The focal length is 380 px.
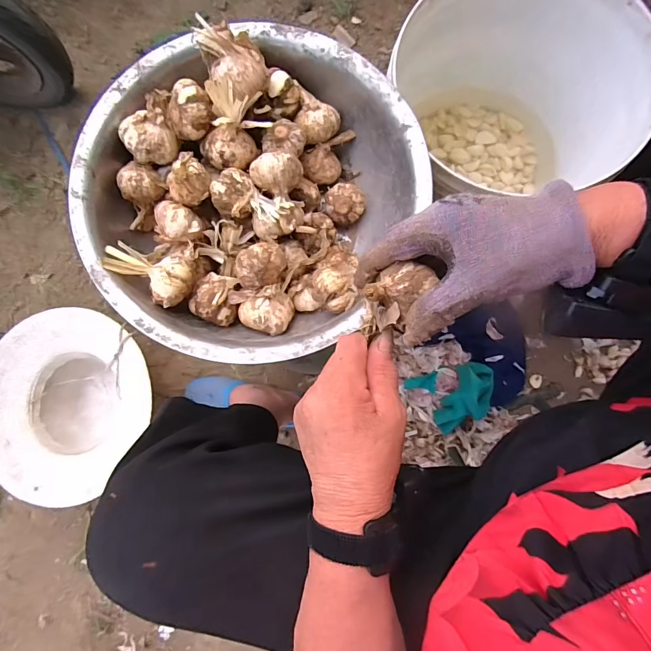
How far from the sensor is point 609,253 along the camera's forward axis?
0.730ft

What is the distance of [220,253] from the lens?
404mm

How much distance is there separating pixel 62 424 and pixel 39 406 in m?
0.069

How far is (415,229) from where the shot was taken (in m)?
0.256

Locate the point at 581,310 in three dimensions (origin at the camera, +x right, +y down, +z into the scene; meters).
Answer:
(0.157, -0.009, 0.234)

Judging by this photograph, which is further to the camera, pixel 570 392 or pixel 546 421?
pixel 570 392

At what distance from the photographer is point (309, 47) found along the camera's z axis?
0.389 metres

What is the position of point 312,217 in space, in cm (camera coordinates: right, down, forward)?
(-1.5, -11.9, 42.3)

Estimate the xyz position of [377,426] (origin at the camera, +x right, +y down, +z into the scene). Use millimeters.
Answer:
(35, 68, 257)

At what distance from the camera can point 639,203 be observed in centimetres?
21.4

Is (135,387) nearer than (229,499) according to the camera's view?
No

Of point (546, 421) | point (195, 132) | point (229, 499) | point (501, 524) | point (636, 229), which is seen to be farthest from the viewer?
point (195, 132)

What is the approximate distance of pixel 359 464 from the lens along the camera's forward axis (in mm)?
254

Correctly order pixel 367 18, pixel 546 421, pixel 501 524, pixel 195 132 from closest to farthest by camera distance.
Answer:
pixel 501 524
pixel 546 421
pixel 195 132
pixel 367 18

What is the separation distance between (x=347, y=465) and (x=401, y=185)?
11.38 inches

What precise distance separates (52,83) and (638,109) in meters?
0.973

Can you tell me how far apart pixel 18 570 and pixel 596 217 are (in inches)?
42.78

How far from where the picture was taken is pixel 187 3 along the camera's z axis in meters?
0.873

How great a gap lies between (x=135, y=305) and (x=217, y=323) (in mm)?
79

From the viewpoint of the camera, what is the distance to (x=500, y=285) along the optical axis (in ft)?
0.786

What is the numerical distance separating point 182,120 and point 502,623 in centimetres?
46.2

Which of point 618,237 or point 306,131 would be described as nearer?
point 618,237

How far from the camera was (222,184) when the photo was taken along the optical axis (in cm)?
37.8
